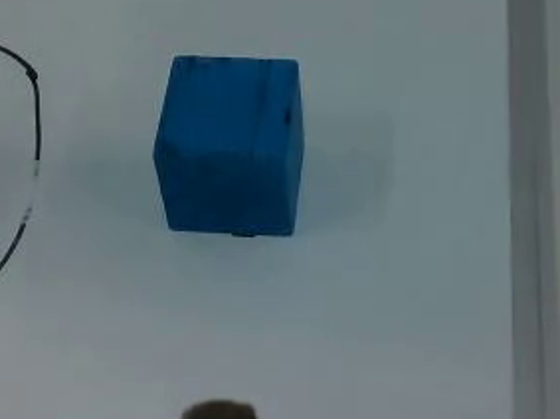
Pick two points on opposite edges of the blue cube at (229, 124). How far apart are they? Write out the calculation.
Real size ≈ 6.7 cm
Edges: (226, 231), (232, 58)
Apparent size = √((232 - 226)² + (231 - 58)²) = 173 px
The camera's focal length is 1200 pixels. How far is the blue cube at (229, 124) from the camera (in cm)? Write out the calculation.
Distance = focal length × real size / apparent size = 1200 × 6.7 / 173 = 46.5 cm
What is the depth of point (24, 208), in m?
0.484
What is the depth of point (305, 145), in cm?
49.8
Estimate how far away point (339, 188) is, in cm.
48.3
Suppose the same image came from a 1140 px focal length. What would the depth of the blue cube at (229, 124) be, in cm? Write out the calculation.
Distance = focal length × real size / apparent size = 1140 × 6.7 / 173 = 44.2 cm
